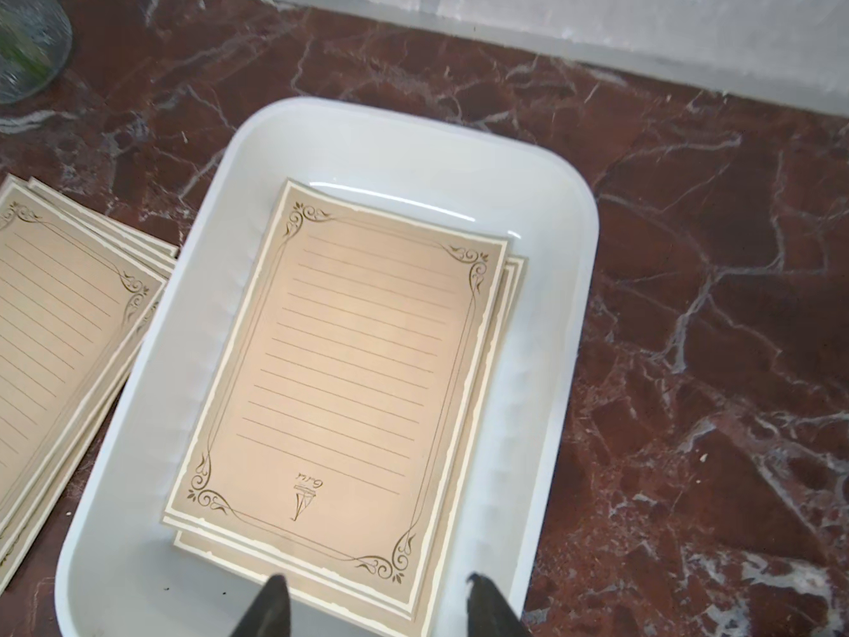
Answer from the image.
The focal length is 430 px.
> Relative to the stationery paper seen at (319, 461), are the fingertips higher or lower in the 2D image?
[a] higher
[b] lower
[b]
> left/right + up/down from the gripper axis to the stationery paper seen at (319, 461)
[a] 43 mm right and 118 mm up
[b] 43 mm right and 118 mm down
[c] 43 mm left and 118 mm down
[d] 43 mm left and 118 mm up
[c]
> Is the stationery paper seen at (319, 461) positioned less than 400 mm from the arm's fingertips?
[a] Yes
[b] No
[a]
